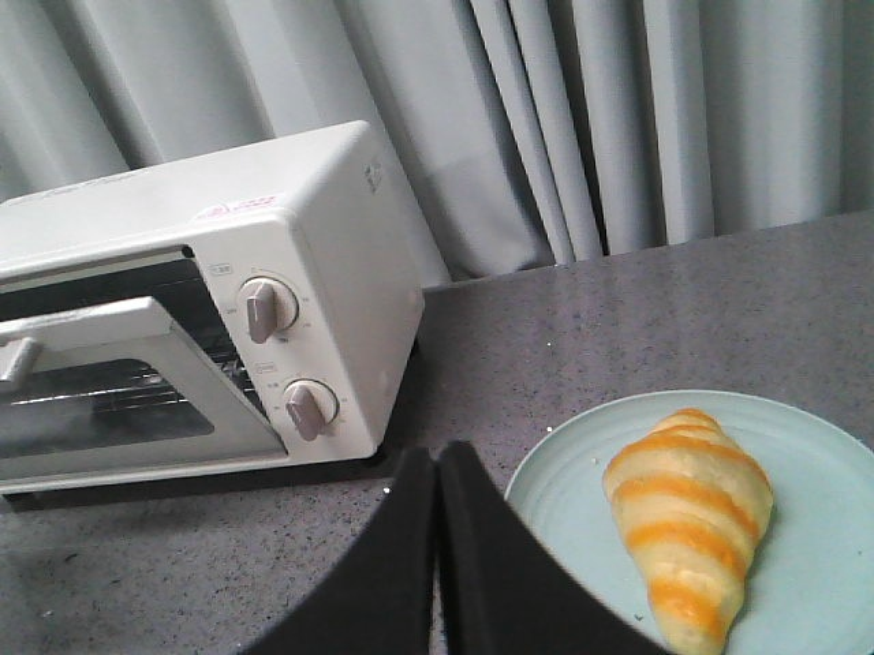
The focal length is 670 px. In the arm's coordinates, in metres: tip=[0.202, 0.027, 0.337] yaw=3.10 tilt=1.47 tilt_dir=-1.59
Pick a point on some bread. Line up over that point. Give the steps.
Bread: pixel (690, 497)
Going straight down, the gripper lands: below the image
Error right in the image ≈ 0.076 m
Error up in the image ≈ 0.164 m
Image right, in the arm's axes = (cos(yaw), sin(yaw)) = (cos(3.10), sin(3.10)) = (-0.999, 0.042)
Image up, in the arm's axes = (-sin(yaw), cos(yaw)) = (-0.042, -0.999)
Move = error right × image right + error up × image up = 0.076 × (-0.999, 0.042) + 0.164 × (-0.042, -0.999) = (-0.083, -0.161) m
Goal = tip + move = (0.202, 0.027) + (-0.083, -0.161) = (0.119, -0.134) m
Length of the move = √((-0.083)² + (-0.161)²) = 0.181 m
Lined up before the move (within 0.02 m)? 0.181 ≥ 0.02, so no
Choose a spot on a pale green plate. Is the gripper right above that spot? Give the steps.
Pale green plate: pixel (809, 606)
Going straight down, the gripper lands: below the image
Error right in the image ≈ 0.113 m
Error up in the image ≈ 0.127 m
Image right, in the arm's axes = (cos(yaw), sin(yaw)) = (cos(3.10), sin(3.10)) = (-0.999, 0.042)
Image up, in the arm's axes = (-sin(yaw), cos(yaw)) = (-0.042, -0.999)
Move = error right × image right + error up × image up = 0.113 × (-0.999, 0.042) + 0.127 × (-0.042, -0.999) = (-0.118, -0.122) m
Goal = tip + move = (0.202, 0.027) + (-0.118, -0.122) = (0.084, -0.095) m
Length of the move = √((-0.118)² + (-0.122)²) = 0.170 m
Lined up (within 0.02 m)? 0.170 ≥ 0.02, so no
